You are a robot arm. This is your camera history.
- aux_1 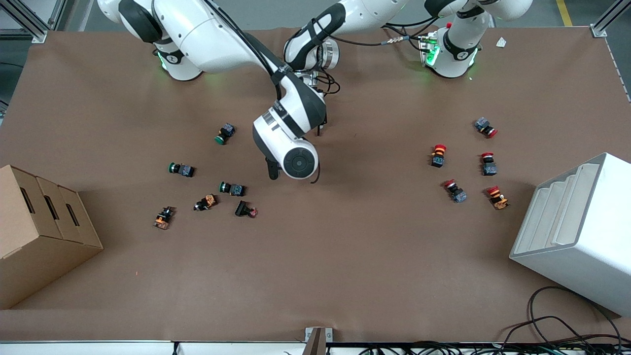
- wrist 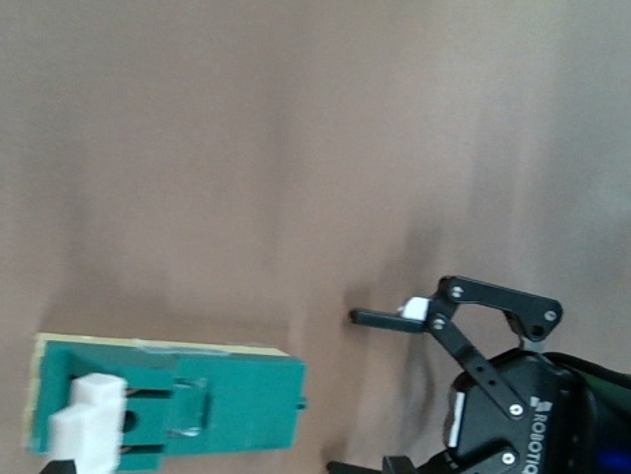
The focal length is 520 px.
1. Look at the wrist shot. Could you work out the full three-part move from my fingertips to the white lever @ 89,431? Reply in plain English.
4.6 centimetres left, 0.9 centimetres up and 0.5 centimetres forward from the fingertips.
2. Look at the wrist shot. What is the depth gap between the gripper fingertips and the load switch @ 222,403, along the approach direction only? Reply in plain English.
6.5 centimetres forward.
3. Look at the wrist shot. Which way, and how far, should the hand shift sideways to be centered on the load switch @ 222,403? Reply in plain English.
It's 0.7 centimetres left.
